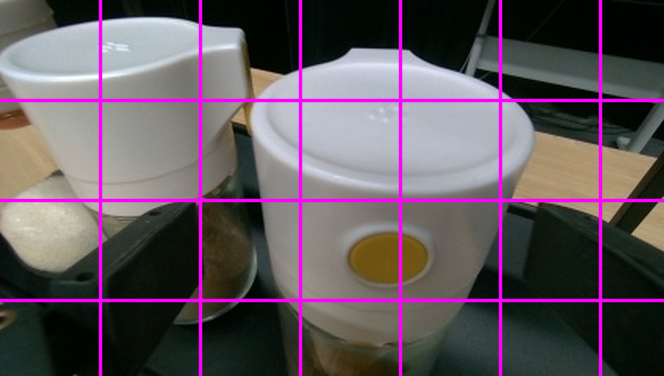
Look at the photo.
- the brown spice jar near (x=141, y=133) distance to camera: 4 inches.
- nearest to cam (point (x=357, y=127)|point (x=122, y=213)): Point (x=357, y=127).
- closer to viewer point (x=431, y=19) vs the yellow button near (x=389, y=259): The yellow button near (x=389, y=259).
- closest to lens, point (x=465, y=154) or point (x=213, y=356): Point (x=465, y=154).
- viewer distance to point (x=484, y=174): 2 inches.
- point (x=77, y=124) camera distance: 4 inches.
